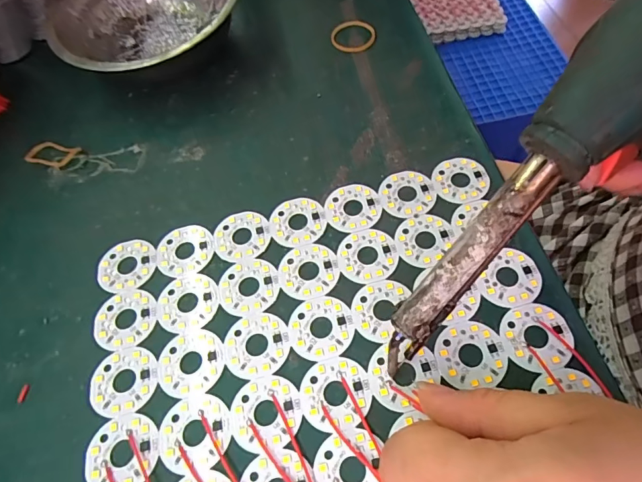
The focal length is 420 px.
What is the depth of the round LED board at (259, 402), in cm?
18.1
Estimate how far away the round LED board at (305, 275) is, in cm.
21.3
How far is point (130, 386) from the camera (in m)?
0.190
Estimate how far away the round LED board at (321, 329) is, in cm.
19.8
